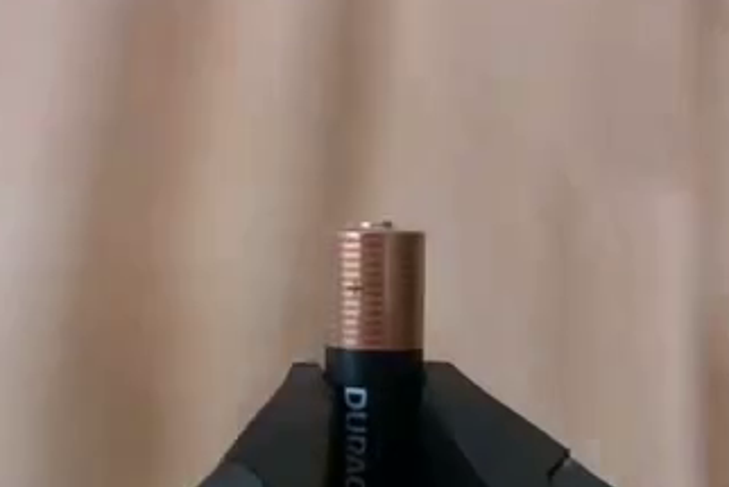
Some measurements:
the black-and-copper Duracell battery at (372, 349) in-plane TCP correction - 0.003 m left and 0.014 m up
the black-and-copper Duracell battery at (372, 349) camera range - 0.093 m
